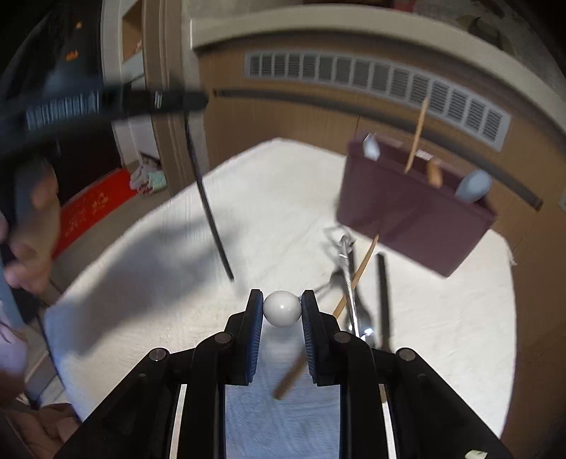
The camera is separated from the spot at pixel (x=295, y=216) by 280 millimeters.
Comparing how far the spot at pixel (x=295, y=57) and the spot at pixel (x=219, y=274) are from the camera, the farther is the spot at pixel (x=295, y=57).
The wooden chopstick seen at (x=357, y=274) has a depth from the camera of 215 millimeters.
